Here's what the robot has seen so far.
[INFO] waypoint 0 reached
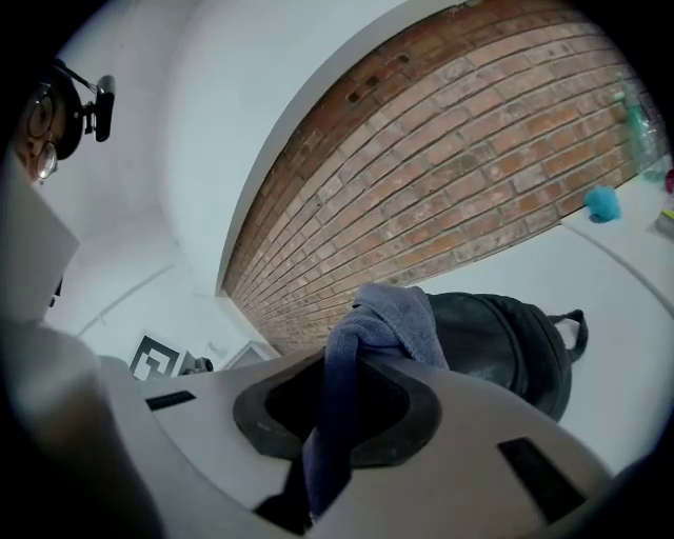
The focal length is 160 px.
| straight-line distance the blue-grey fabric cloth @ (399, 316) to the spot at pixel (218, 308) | 2.367 metres |
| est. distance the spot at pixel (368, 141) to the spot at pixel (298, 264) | 0.624 metres |
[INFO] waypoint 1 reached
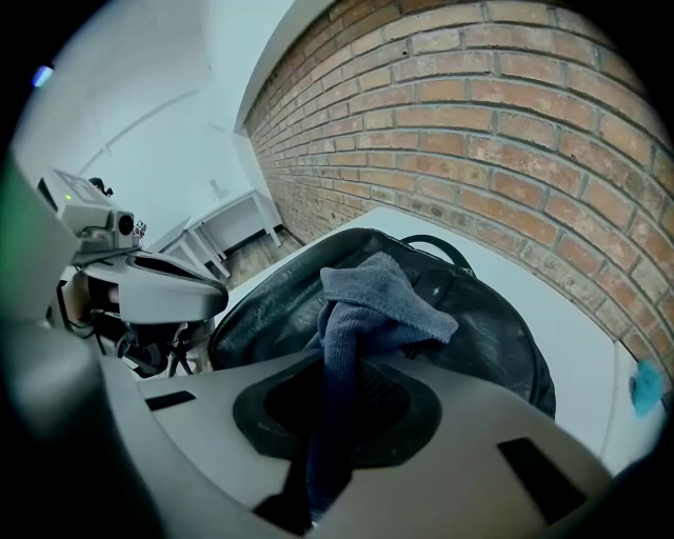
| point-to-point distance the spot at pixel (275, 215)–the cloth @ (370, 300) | 2.304 metres |
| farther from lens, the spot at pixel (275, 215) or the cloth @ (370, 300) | the spot at pixel (275, 215) |
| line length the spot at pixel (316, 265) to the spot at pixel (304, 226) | 1.311 metres |
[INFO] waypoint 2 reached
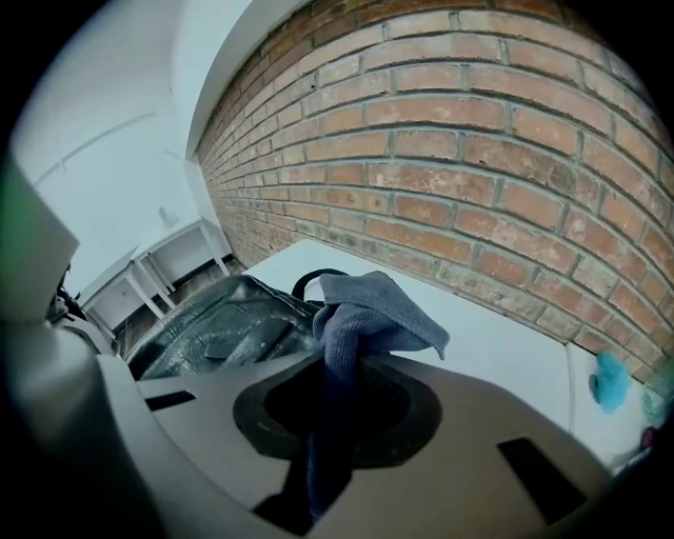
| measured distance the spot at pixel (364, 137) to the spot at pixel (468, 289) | 0.375 metres |
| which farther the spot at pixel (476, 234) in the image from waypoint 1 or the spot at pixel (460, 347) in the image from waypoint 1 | the spot at pixel (476, 234) in the image from waypoint 1 |
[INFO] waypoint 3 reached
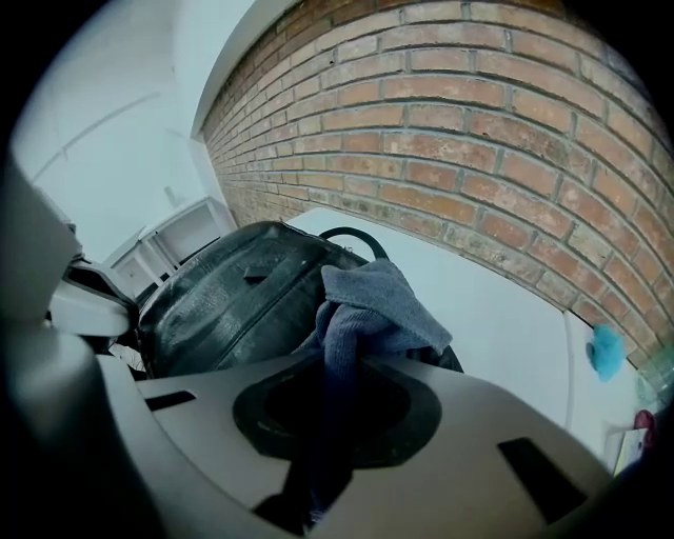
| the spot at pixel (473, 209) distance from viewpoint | 0.250 metres |
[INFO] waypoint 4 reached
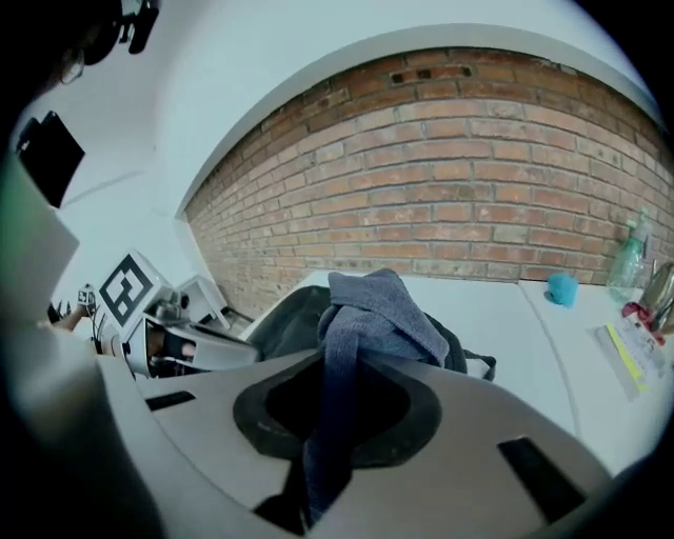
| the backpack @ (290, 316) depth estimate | 0.291 metres |
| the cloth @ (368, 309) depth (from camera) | 0.108 metres |
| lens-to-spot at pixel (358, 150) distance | 0.425 metres |
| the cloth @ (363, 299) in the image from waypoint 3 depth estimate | 0.108 metres |
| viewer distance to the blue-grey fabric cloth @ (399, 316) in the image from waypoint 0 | 0.104 metres |
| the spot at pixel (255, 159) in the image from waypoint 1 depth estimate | 1.573 metres |
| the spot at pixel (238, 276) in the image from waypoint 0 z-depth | 1.362 metres |
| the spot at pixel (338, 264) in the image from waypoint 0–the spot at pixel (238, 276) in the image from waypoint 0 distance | 1.161 metres |
